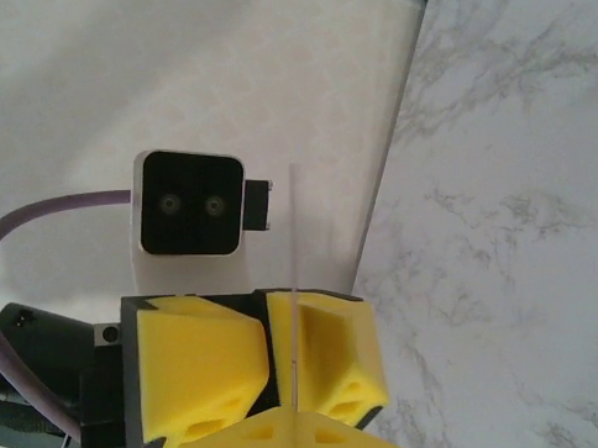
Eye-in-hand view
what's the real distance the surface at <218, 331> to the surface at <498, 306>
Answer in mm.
approximately 343 mm
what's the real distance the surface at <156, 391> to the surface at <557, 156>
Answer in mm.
approximately 370 mm
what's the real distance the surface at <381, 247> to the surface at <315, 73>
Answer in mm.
approximately 271 mm
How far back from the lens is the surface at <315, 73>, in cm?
approximately 71.7 cm
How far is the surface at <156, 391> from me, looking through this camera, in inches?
approximately 4.6 in
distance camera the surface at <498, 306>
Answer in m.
approximately 0.404 m
